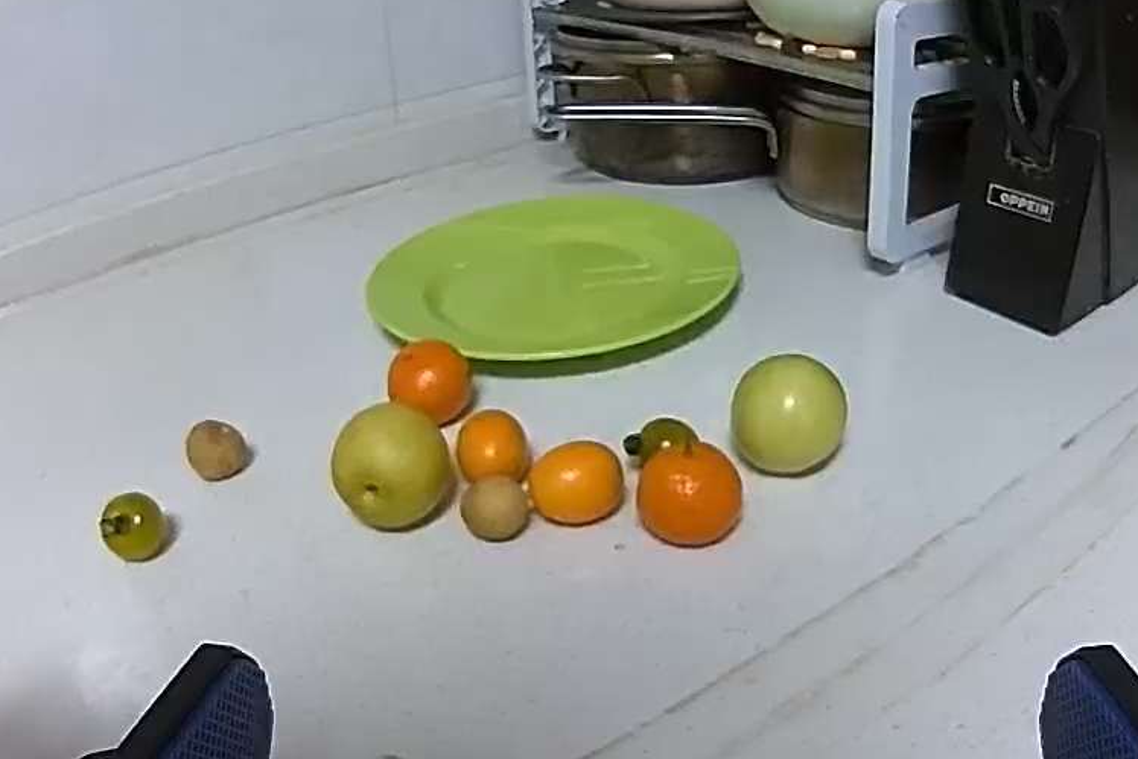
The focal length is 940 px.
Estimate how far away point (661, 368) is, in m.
0.483
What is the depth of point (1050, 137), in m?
0.455
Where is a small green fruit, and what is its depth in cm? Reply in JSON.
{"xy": [136, 523], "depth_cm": 35.0}
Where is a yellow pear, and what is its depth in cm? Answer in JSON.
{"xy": [390, 467], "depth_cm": 35.9}
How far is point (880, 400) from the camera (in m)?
0.449
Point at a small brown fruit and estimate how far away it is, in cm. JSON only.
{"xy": [215, 447], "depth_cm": 40.1}
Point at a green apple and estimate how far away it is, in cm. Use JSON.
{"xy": [790, 414], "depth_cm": 37.8}
